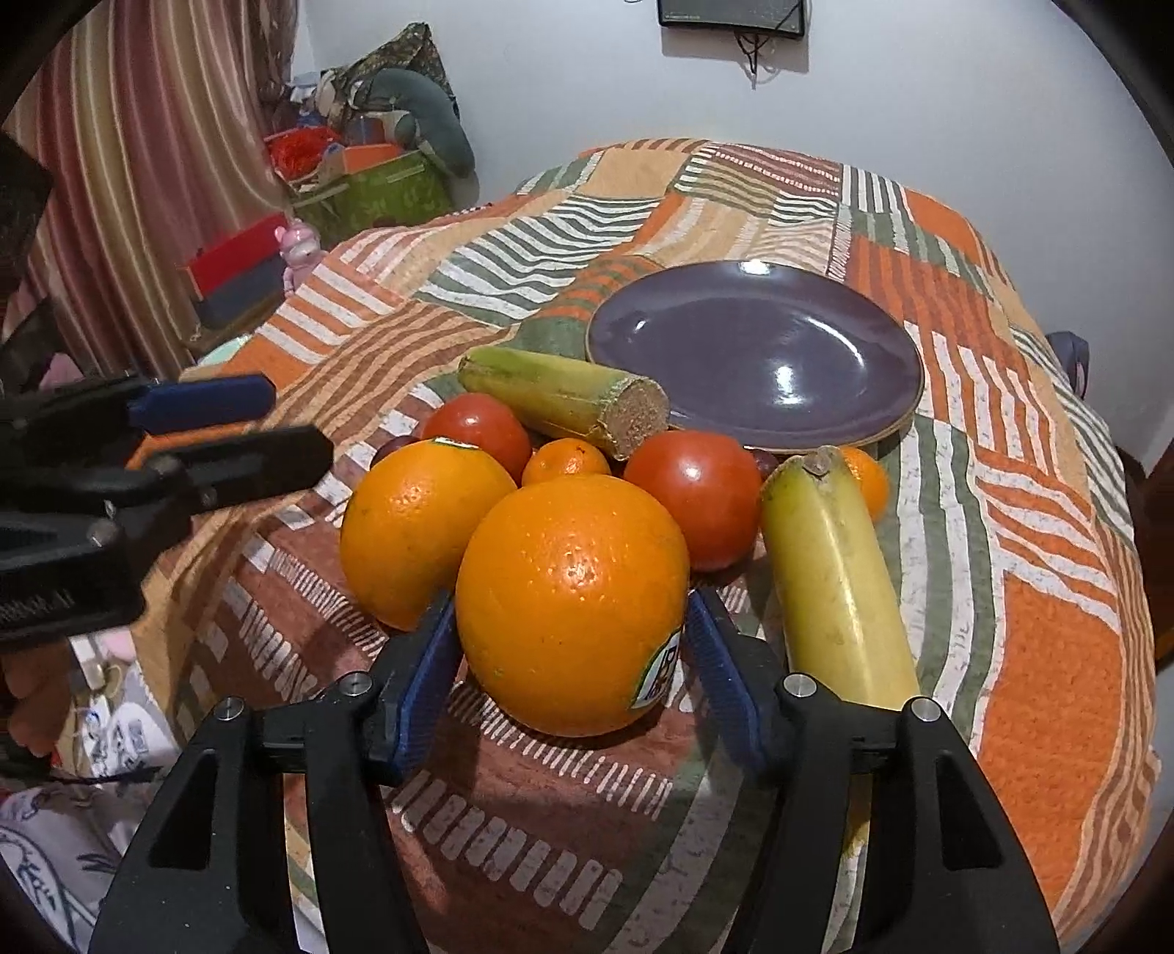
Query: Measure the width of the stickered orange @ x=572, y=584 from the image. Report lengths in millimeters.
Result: roughly 54 millimeters
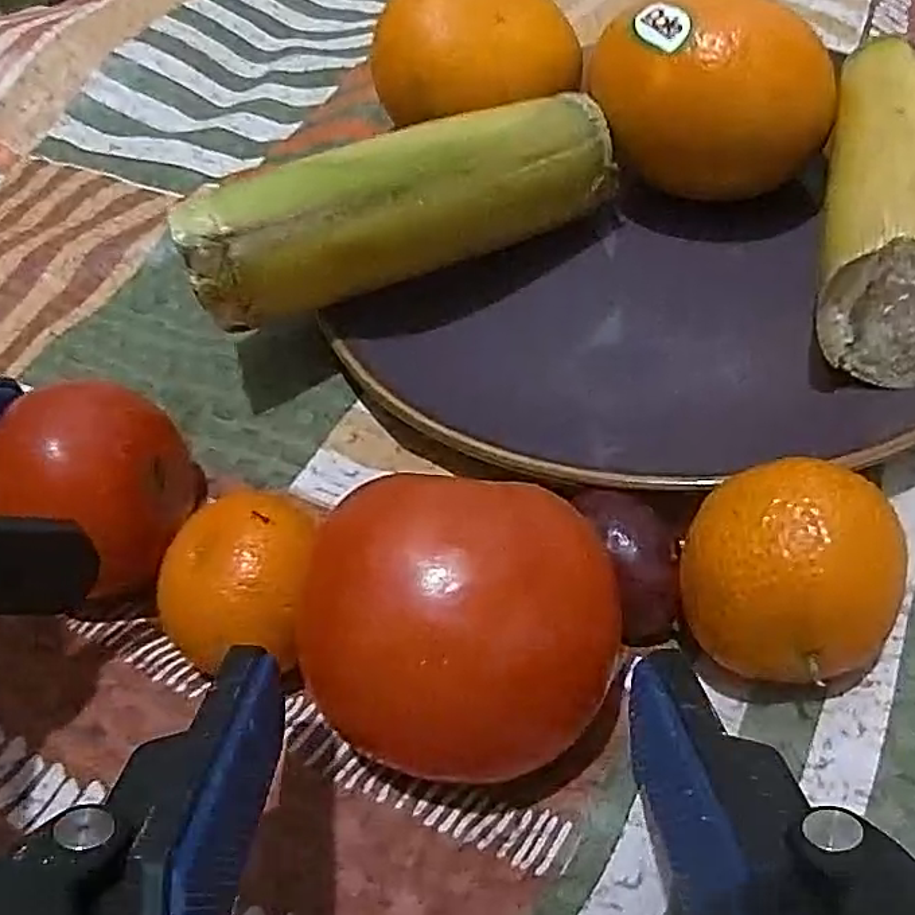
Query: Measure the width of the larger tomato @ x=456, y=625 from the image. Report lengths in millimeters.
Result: roughly 46 millimeters
